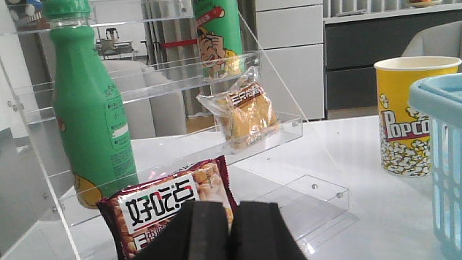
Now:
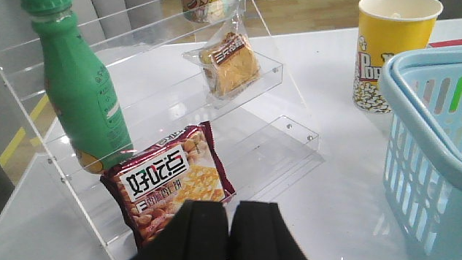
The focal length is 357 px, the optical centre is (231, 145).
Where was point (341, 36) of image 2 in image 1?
[360, 121]
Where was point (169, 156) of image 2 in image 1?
[177, 185]
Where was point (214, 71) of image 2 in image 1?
[231, 115]
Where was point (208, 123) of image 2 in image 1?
[223, 157]
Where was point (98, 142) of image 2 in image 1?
[100, 164]
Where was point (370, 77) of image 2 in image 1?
[397, 135]
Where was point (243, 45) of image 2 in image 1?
[260, 93]
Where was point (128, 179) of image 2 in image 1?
[128, 204]
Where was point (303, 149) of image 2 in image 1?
[333, 209]
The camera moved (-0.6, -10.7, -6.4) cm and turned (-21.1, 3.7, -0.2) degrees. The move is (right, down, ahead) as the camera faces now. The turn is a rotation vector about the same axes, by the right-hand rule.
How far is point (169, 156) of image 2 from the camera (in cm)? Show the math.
Same point in image 1: (177, 185)
Lens distortion: small
With the camera's turn undone = (177, 185) rotated by (21.1, -3.7, 0.2) degrees = (151, 51)
Shift in y = 51 - 156 = -105 px
Pixels from centre = 51 - 145 = -94 px
Depth = (focal length * move down - pixels from centre * move ahead) / shift = (357 * (-10.7) - (-94) * (-6.4)) / (-105) = (-3819.9 - 601.6) / (-105) = -4421.5 / (-105) = 42.1 cm
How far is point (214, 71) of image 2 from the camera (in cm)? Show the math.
Same point in image 1: (231, 115)
Lens distortion: small
With the camera's turn undone = (231, 115) rotated by (21.1, -3.7, 0.2) degrees = (207, -29)
Shift in y = -29 - 71 = -100 px
Pixels from centre = -29 - 145 = -174 px
Depth = (focal length * move down - pixels from centre * move ahead) / shift = (357 * (-10.7) - (-174) * (-6.4)) / (-100) = (-3819.9 - 1113.6) / (-100) = -4933.5 / (-100) = 49.3 cm
